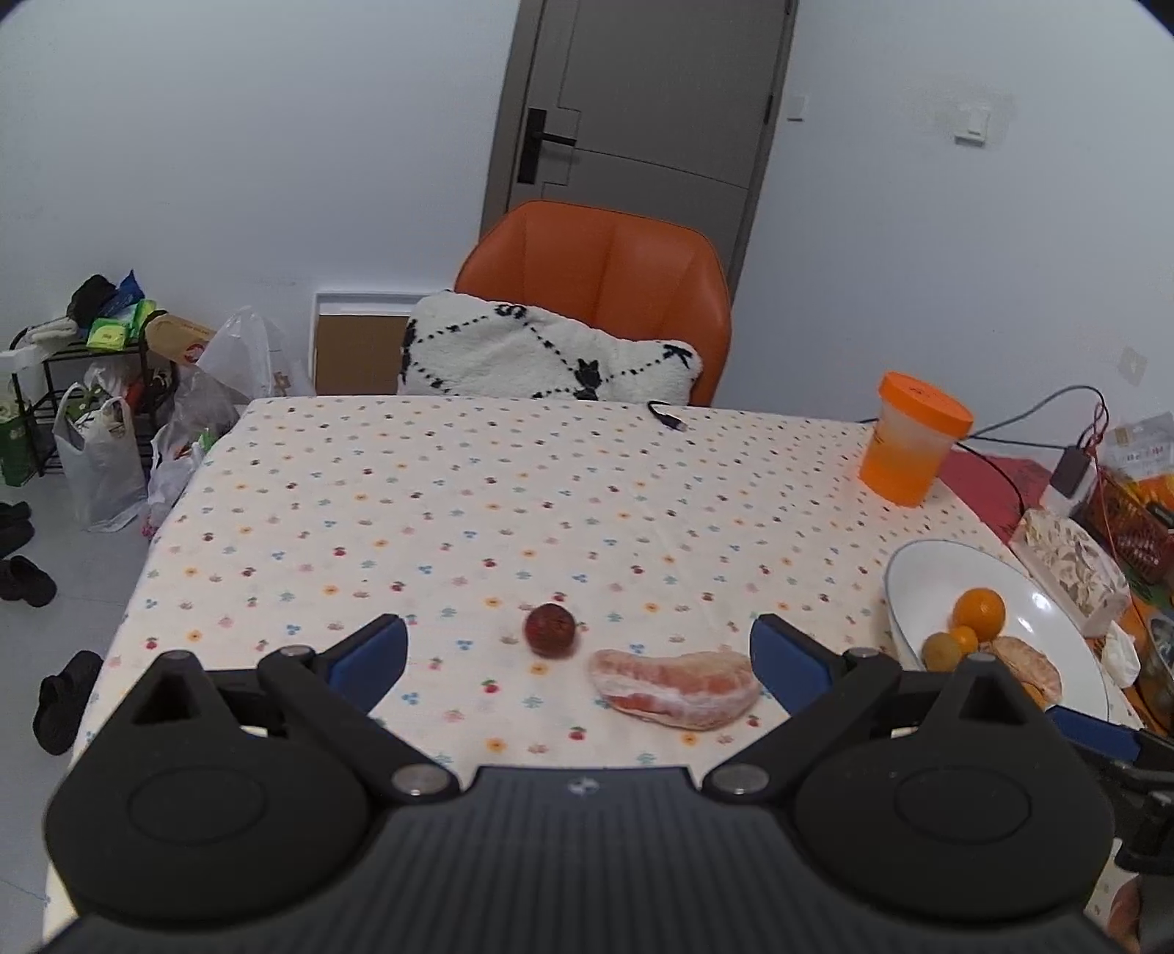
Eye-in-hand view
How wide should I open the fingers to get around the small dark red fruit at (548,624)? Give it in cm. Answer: 2.5 cm
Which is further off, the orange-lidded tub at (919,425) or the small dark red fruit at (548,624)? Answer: the orange-lidded tub
